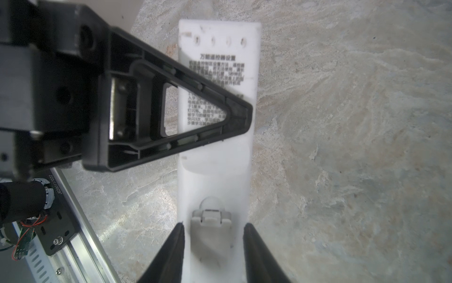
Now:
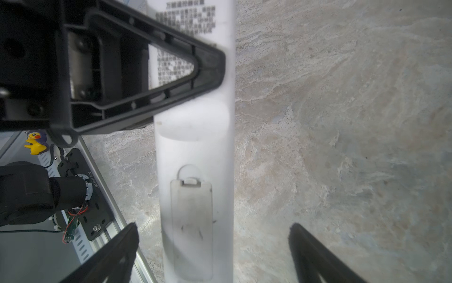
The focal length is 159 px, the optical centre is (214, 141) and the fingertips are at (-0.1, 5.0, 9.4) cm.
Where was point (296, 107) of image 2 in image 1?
[280, 119]
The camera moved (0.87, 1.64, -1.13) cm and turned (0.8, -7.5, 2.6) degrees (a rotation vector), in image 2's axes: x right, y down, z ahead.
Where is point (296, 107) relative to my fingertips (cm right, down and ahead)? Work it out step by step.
Same point in image 1: (280, 119)
Lens distortion: small
Without the rotation = (280, 119) rotated by (-0.8, 7.5, -2.6) degrees = (305, 116)
Parallax in x = 305 − 296 = 9 px, too small to triangulate
Estimated depth ≈ 26.6 cm
Right of the camera ≈ 13.8 cm
Down from the camera ≈ -5.3 cm
Offset = (right, down, depth) − fingertips = (13.8, -5.3, 26.6) − (-0.1, 5.0, 9.4) = (13.9, -10.3, 17.2) cm
Between the fingers? no
